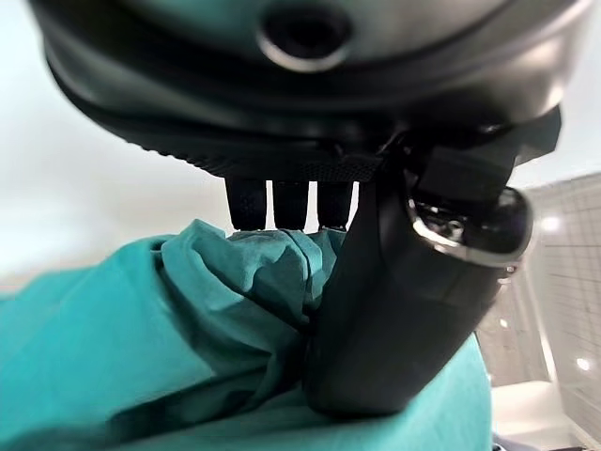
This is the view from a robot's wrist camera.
How far apart, point to point, are the spot at (414, 425) and the spot at (454, 404)? In centimetres, please. Answer: 2.4
what's the real distance the spot at (412, 349) to the spot at (392, 363)
In centimetres, please. Answer: 0.7
is the camera less than 20 cm away from the spot at (454, 404)
Write 1 for yes and 0 for no. Answer: 1
